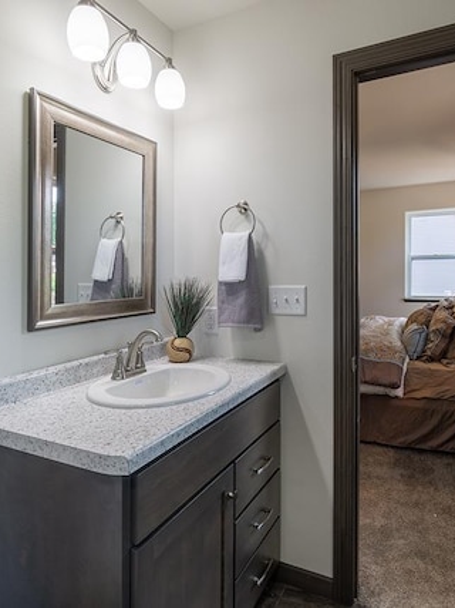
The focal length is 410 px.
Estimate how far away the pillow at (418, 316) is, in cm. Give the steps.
Opposite edges: (403, 329), (437, 304)
True size ≈ 34.9 cm
Apparent size = √((437 - 403)² + (329 - 304)²) = 42 px
Distance = focal length · true size / apparent size = 410 · 34.9 / 42 = 340.7 cm
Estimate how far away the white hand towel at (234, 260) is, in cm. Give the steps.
Opposite edges: (235, 231), (231, 282)
True size ≈ 20.9 cm
Apparent size = √((235 - 231)² + (282 - 231)²) = 51 px
Distance = focal length · true size / apparent size = 410 · 20.9 / 51 = 168.0 cm
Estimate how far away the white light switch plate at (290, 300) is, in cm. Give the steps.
Opposite edges: (269, 300), (306, 300)
True size ≈ 15.2 cm
Apparent size = 306 - 269 = 37 px
Distance = focal length · true size / apparent size = 410 · 15.2 / 37 = 168.4 cm
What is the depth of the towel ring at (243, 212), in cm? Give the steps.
Opposite edges: (219, 219), (256, 219)
True size ≈ 15.9 cm
Apparent size = 256 - 219 = 37 px
Distance = focal length · true size / apparent size = 410 · 15.9 / 37 = 176.2 cm
